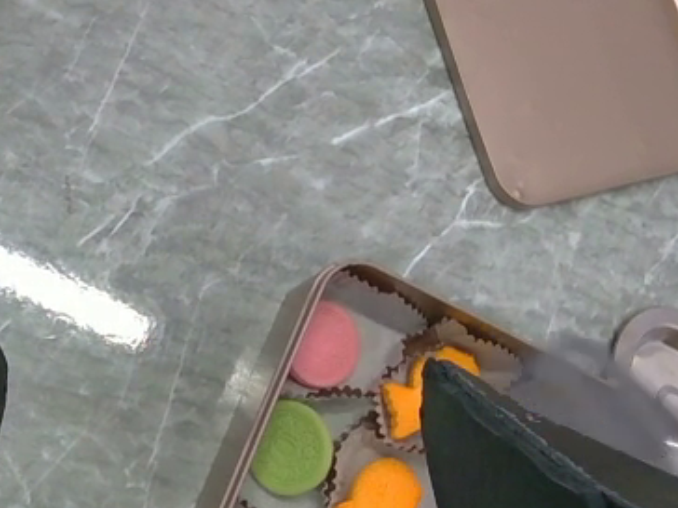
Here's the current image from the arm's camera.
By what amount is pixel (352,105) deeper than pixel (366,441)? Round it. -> 2 inches
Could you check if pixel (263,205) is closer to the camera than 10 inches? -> No
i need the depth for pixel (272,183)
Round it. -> 15 inches
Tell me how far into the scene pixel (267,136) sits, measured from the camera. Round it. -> 16 inches
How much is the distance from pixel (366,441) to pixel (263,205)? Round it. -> 5 inches
